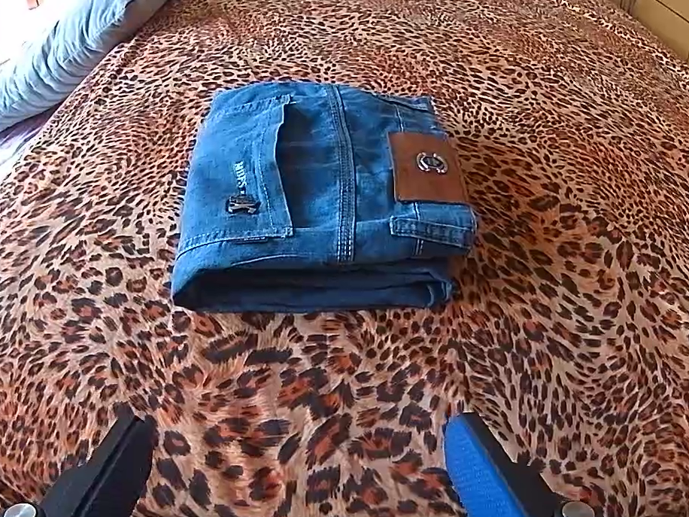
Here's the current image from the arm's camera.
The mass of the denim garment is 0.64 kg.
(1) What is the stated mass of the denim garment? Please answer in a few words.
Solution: 0.64 kg
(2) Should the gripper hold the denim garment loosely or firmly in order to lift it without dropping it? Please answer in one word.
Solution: Firmly
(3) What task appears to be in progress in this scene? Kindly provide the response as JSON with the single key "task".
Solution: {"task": "folding or handling a pair of jeans on a leopard-print surface"}
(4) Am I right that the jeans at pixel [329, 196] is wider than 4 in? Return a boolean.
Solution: True
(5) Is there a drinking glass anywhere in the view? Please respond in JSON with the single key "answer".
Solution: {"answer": "no"}
